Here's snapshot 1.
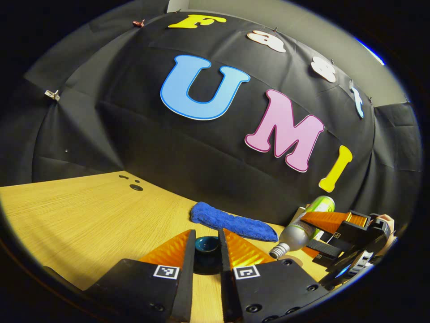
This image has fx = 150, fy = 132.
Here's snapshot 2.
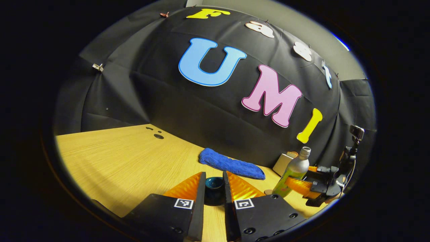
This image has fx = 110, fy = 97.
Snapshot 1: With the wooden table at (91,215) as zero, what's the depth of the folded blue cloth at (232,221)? 27.4 centimetres
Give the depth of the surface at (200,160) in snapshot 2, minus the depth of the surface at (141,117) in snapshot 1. -10.0 centimetres
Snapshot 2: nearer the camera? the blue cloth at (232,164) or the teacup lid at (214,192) the teacup lid
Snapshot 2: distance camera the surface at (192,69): 48.9 centimetres
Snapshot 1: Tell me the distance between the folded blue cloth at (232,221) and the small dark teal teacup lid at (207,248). 39.6 centimetres
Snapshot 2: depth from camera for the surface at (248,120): 56.0 centimetres
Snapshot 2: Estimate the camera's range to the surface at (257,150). 60.3 centimetres
